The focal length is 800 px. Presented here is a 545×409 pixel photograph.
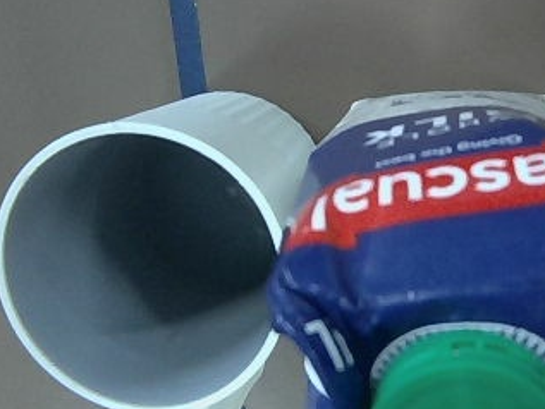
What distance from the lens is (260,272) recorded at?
1.044 ft

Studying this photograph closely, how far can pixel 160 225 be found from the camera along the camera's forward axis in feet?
1.052

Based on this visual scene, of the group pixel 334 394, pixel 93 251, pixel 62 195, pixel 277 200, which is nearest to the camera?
pixel 334 394

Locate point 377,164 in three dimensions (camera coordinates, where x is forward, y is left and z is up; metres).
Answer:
(0.142, -0.019, 0.007)

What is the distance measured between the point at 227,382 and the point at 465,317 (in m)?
0.124

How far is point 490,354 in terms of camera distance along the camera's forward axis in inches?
4.29

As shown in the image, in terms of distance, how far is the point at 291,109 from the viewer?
0.301m

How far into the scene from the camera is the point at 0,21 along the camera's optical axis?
317 millimetres

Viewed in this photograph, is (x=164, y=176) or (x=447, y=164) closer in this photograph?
(x=447, y=164)

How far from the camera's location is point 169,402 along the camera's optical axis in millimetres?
233

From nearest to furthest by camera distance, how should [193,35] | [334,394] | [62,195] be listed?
1. [334,394]
2. [62,195]
3. [193,35]

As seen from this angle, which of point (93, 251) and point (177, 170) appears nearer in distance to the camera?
point (93, 251)

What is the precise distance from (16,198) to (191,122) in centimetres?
5.0

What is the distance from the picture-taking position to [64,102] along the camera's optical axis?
320 mm

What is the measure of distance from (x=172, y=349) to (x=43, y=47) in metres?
0.130

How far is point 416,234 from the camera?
0.123m

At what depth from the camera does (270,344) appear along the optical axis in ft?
0.727

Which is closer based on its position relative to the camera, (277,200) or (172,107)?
(277,200)

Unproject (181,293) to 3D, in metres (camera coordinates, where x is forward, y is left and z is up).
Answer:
(0.308, 0.034, -0.033)

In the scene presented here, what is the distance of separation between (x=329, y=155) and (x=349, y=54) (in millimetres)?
140

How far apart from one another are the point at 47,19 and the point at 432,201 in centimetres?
22.6

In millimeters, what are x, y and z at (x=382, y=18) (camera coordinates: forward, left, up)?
(284, -39, 67)
